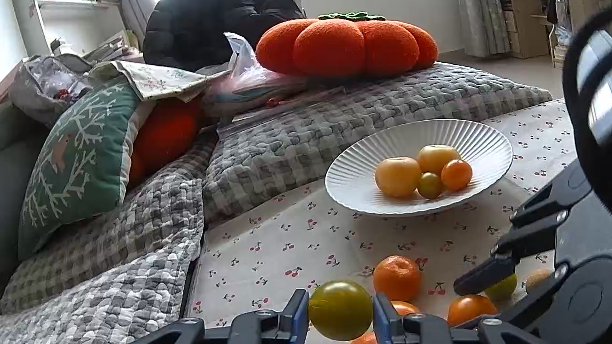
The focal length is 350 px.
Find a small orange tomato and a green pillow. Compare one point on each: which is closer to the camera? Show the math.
Small orange tomato: at (456, 174), depth: about 32.8 cm
Green pillow: at (79, 174), depth: about 42.1 cm
Compare the depths: 32.8 < 42.1
Answer: small orange tomato
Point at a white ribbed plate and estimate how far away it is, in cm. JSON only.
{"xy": [482, 145], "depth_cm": 37.5}
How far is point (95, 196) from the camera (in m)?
0.422
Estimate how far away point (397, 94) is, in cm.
51.2
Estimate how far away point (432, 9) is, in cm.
209.5
